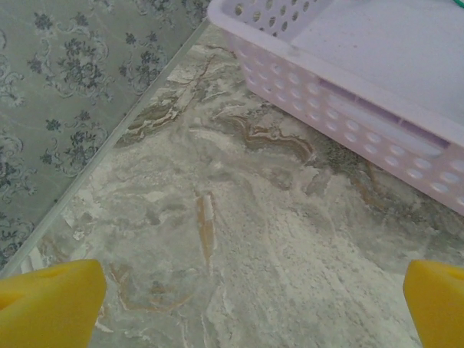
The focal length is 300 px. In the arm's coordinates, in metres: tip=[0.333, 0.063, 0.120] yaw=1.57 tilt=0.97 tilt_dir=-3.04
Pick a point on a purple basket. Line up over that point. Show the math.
Purple basket: pixel (345, 103)
Where the gripper would land: (279, 305)
Gap right in the image: about 0.046 m
Gap up in the image: about 0.092 m
Image right, in the arm's axes = (cos(yaw), sin(yaw)) = (cos(1.57), sin(1.57)) = (0.001, 1.000)
Image up, in the arm's axes = (-sin(yaw), cos(yaw)) = (-1.000, 0.001)
Move = gap right * image right + gap up * image up = 0.046 * (0.001, 1.000) + 0.092 * (-1.000, 0.001) = (-0.092, 0.046) m
Target = tip + move = (0.333, 0.063) + (-0.092, 0.046) = (0.241, 0.109) m
Distance to move = sqrt((-0.092)^2 + 0.046^2) = 0.103 m
Lined up to begin with (within 0.02 m)? 0.103 >= 0.02, so no
